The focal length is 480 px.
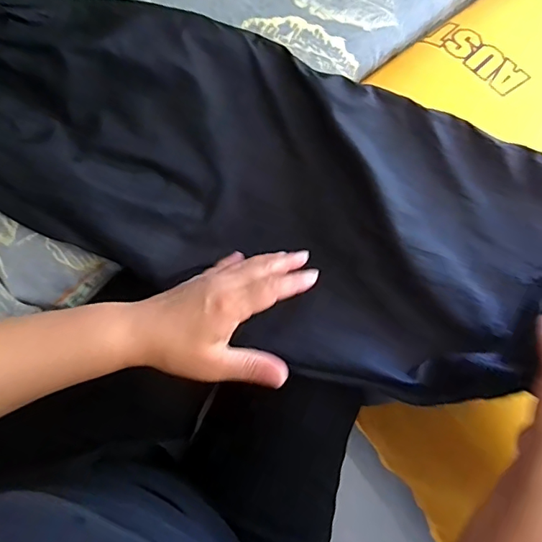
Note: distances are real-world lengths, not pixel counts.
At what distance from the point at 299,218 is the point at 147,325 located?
193 millimetres

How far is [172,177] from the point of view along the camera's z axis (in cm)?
45.9

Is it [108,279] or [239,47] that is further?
[108,279]

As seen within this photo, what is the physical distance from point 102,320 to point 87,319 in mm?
11

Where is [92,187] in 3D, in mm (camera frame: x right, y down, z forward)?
(-160, -75, 423)

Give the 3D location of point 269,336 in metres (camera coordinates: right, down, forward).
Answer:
(-0.002, 0.061, 0.475)

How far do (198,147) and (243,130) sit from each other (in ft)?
0.153

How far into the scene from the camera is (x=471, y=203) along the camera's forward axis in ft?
1.606

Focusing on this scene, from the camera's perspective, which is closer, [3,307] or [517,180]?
[3,307]

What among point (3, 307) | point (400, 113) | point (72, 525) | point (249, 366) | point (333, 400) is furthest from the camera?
point (333, 400)

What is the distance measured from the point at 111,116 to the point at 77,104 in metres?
0.030

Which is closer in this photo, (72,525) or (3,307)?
(72,525)

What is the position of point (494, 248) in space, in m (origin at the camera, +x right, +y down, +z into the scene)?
(0.224, -0.025, 0.484)

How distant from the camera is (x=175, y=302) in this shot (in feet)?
1.234

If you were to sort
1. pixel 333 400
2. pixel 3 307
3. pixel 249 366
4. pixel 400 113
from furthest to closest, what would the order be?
pixel 333 400 > pixel 400 113 > pixel 3 307 > pixel 249 366

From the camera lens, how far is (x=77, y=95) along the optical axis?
41.4 centimetres

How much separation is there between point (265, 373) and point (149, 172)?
21.8cm

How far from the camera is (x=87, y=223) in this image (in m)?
0.431

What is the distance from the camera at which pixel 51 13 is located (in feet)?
1.376

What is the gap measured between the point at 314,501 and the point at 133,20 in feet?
1.616

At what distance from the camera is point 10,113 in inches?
15.99

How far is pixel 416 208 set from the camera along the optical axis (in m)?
0.471

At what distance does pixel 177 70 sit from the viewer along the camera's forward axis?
1.402ft
